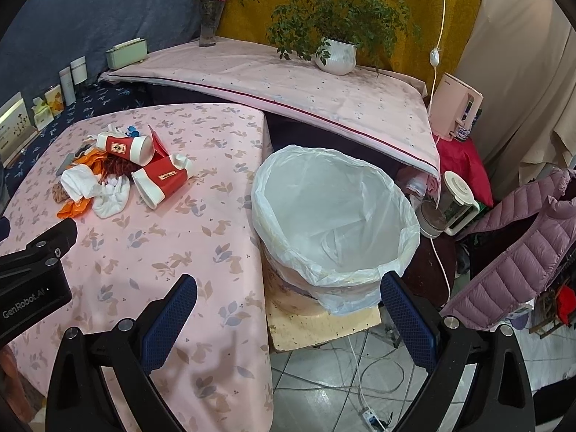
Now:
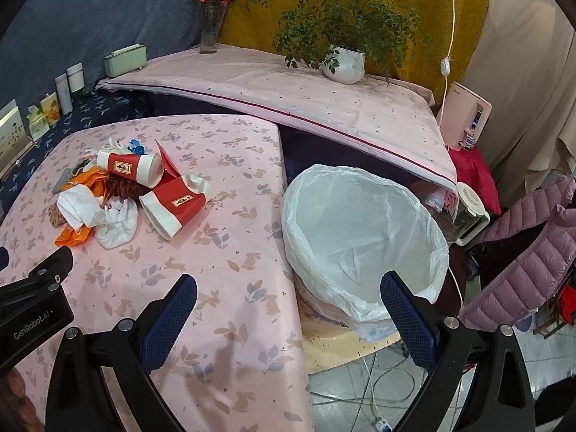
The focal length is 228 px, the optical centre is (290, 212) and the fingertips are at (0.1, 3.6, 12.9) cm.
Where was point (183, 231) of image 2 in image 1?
[167, 202]
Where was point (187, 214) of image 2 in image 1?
[170, 186]
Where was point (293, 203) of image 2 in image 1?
[263, 177]
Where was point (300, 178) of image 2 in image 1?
[273, 157]
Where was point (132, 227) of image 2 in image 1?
[124, 199]
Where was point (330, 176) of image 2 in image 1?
[305, 157]
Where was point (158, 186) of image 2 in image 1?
[148, 164]
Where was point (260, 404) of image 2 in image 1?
[216, 357]
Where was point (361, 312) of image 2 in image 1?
[316, 276]
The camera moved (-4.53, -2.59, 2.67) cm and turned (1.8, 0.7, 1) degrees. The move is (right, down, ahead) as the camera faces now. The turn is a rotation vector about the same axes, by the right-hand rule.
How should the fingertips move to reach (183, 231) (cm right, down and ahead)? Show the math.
In image 1: (167, 202)
Lens distortion: too large to triangulate
Depth by eye ≈ 26.7 cm
Right of the camera ≈ -13.6 cm
Down from the camera ≈ 2.4 cm
Offset = (right, down, depth) - fingertips = (-13.6, 2.4, 26.7) - (0.1, 3.6, 12.9) = (-13.7, -1.2, 13.8) cm
Would the fingertips close on that exact spot? no
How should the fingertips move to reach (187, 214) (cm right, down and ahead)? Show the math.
In image 1: (170, 186)
Lens distortion: too large to triangulate
Depth by eye ≈ 24.9 cm
Right of the camera ≈ -12.1 cm
Down from the camera ≈ 0.2 cm
Offset = (right, down, depth) - fingertips = (-12.1, 0.2, 24.9) - (0.1, 3.6, 12.9) = (-12.2, -3.4, 12.0) cm
Would the fingertips close on that exact spot? no
